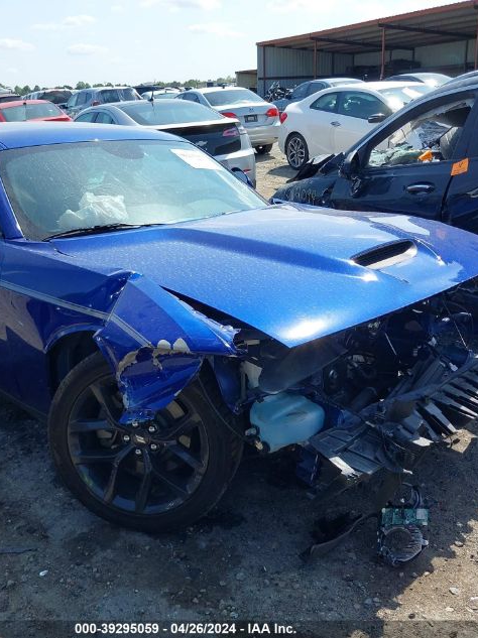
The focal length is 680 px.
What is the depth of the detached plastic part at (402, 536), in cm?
272.1
